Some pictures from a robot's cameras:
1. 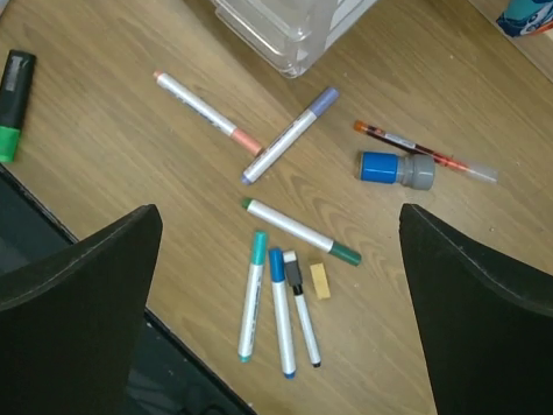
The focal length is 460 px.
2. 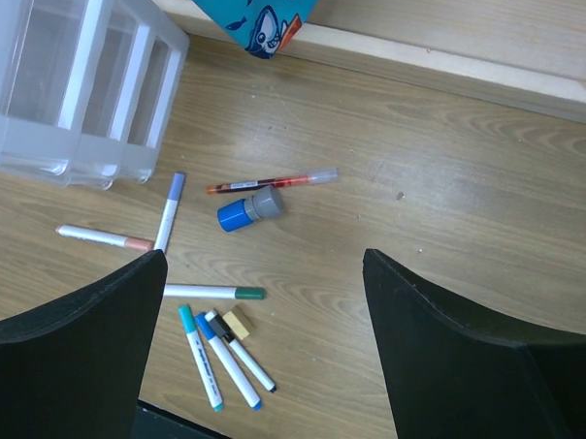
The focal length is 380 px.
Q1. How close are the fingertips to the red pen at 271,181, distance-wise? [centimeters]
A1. Estimated at 25.9cm.

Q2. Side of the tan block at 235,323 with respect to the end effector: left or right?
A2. Easy: left.

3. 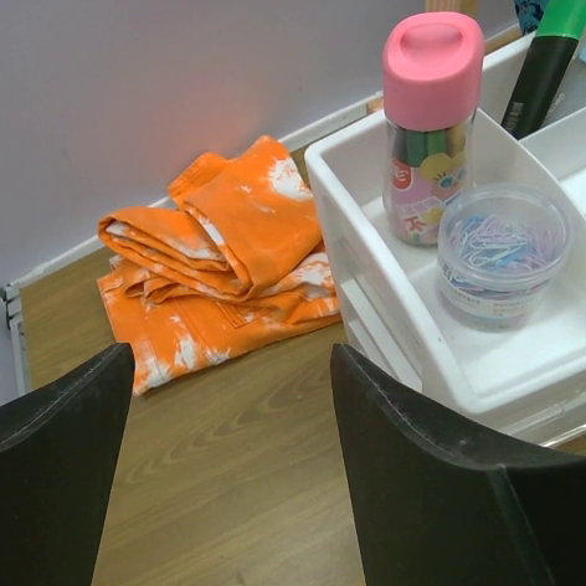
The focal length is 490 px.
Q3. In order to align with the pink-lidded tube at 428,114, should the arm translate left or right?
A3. right

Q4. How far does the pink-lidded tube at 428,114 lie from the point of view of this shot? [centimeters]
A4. Roughly 21.5cm from the viewpoint.

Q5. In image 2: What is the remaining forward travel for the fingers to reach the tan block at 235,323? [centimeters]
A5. 8.5cm in the pointing direction.

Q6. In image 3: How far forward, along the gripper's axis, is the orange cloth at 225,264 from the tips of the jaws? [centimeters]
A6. 27.3cm or so.

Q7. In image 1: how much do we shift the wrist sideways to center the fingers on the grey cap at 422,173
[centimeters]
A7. Around 11.8cm right.

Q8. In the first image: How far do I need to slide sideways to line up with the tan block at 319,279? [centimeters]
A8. I'd say 2.8cm right.

